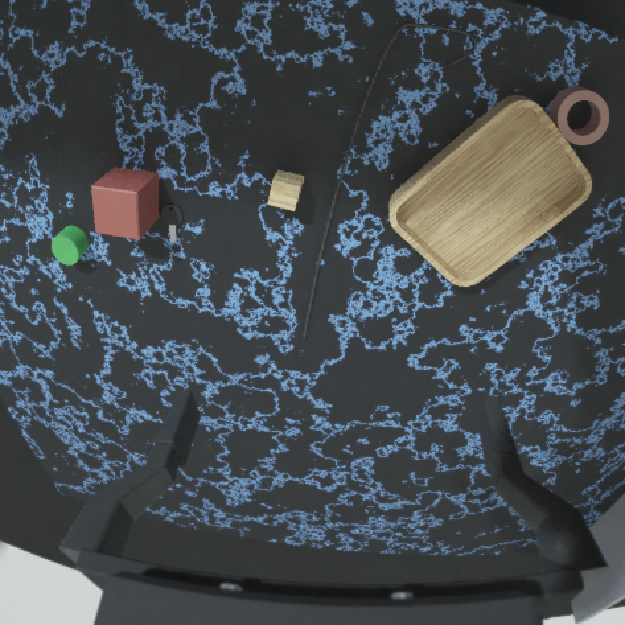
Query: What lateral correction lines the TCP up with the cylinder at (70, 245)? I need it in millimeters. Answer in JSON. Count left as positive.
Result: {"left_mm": 306}
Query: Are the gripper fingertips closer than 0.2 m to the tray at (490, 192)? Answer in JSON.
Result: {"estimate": false}
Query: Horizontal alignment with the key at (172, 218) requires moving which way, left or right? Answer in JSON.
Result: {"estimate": "left"}
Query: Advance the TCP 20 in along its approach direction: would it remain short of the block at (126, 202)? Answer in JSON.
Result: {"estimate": false}
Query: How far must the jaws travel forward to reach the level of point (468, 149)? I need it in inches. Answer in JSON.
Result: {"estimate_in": 11.4}
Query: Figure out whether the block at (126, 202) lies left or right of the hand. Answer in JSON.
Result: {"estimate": "left"}
